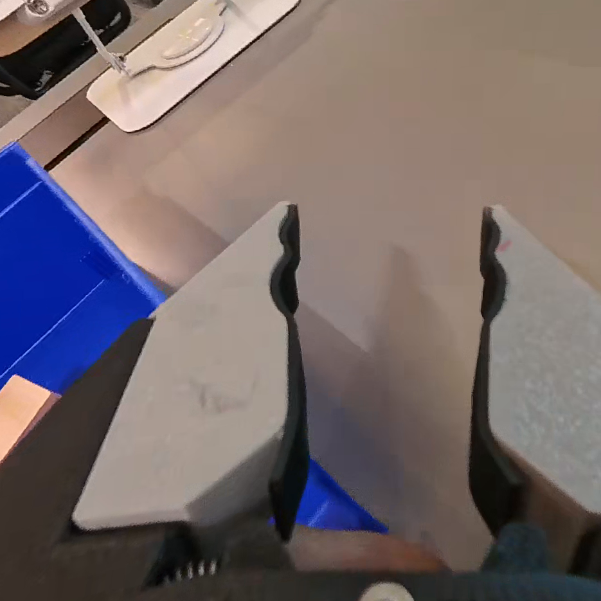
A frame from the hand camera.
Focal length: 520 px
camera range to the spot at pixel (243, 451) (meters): 0.074
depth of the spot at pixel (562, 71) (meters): 0.292
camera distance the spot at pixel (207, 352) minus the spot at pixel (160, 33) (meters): -0.508
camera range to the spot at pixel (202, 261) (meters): 0.360
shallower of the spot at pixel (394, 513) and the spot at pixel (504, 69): spot at pixel (394, 513)
